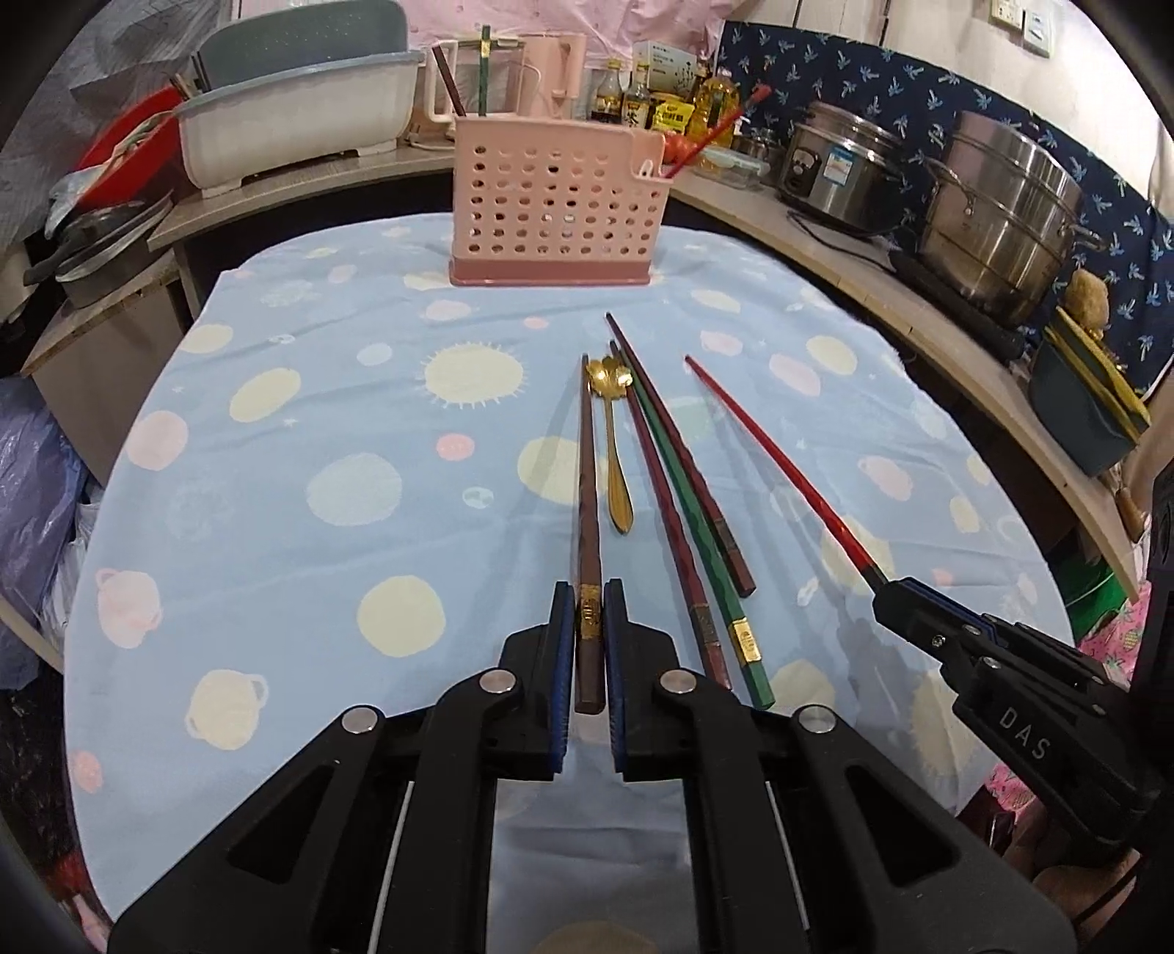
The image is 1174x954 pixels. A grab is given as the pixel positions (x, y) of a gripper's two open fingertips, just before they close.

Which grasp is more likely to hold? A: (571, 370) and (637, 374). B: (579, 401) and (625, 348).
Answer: A

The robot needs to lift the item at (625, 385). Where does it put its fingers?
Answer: [[560, 372], [652, 383]]

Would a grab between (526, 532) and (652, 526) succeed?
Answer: No

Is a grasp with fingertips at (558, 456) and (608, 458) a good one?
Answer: No

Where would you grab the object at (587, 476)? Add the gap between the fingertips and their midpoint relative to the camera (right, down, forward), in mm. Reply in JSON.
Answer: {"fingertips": [[525, 487], [643, 488]], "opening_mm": 57, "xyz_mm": [-1, 5, 213]}

